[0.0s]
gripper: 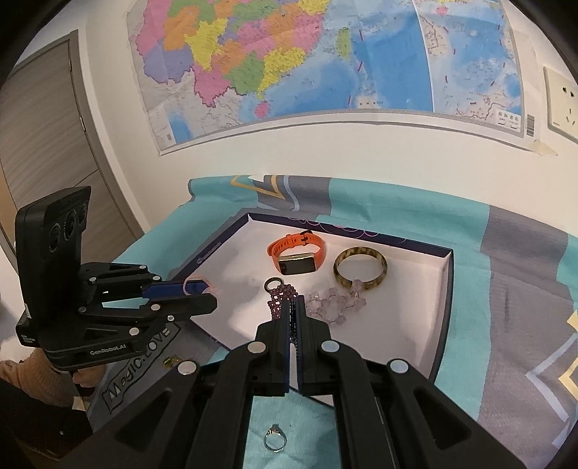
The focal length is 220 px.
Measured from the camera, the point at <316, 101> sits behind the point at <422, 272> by 6.1 centimetres.
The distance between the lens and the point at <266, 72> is 27.5 centimetres.
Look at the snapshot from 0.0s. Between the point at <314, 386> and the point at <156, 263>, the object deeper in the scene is the point at <156, 263>.
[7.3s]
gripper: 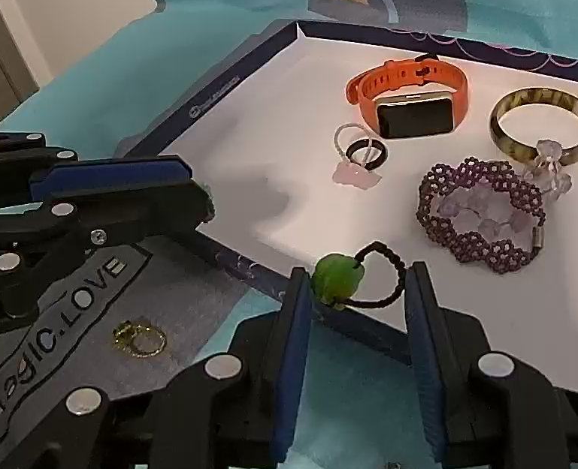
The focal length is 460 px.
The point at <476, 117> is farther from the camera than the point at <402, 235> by 3.4 centimetres.
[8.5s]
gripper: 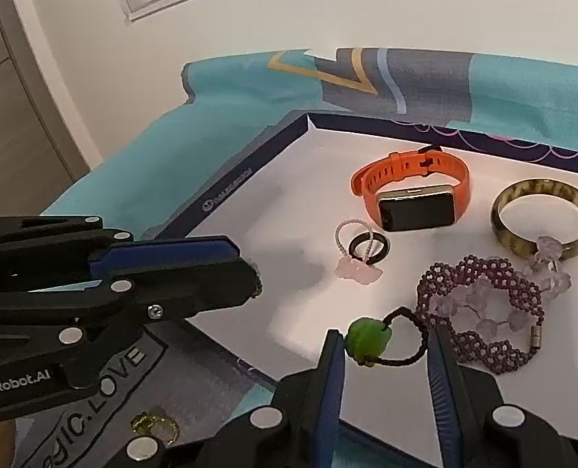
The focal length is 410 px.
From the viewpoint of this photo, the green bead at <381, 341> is 12.2 centimetres away.
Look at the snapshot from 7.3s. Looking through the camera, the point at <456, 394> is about 7.5 centimetres away.
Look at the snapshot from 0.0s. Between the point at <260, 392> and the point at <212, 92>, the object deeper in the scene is the point at <212, 92>.
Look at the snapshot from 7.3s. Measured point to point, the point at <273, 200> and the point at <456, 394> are 17.9 centimetres apart.
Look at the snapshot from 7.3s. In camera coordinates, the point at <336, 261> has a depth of 12.9 centimetres.
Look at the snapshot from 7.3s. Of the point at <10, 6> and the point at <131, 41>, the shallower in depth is the point at <131, 41>.
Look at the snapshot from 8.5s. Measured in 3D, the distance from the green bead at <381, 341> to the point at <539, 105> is 25.0 centimetres.
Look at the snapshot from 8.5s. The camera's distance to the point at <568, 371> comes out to 13.2 centimetres.
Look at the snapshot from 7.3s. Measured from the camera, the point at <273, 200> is 24.3 centimetres away.
